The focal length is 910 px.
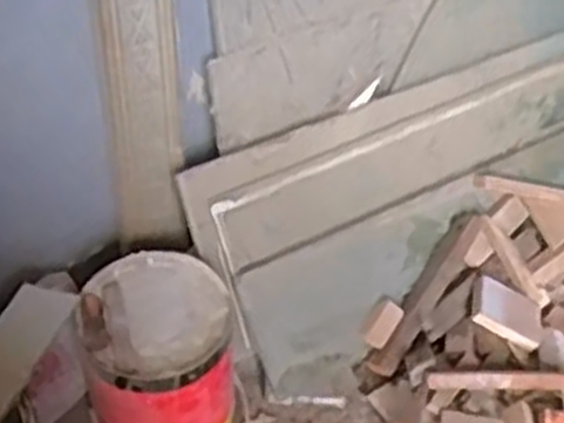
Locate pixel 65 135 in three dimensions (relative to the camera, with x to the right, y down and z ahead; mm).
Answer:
(-250, -88, 1026)

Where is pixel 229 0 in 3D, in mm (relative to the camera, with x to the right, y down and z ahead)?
(-54, -216, 917)

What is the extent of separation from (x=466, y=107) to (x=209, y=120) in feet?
1.03

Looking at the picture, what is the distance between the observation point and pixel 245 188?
3.138 ft

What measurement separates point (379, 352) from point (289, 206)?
0.18 meters

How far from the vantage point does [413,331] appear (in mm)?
992

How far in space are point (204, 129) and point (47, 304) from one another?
0.27 m

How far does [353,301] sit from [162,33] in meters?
0.36

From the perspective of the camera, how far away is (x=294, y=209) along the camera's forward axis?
0.98 meters

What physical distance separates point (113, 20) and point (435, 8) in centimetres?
40.8

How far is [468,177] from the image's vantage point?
42.27 inches

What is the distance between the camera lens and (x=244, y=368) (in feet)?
3.30

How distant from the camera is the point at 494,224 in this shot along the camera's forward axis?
1071mm

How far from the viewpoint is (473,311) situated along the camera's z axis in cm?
102.6

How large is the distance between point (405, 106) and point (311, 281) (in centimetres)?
23.5

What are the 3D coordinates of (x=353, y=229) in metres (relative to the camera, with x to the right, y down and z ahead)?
(0.078, 0.019, 1.012)

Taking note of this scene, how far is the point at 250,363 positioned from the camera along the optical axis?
1004mm

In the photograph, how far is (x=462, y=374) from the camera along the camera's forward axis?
3.149 feet
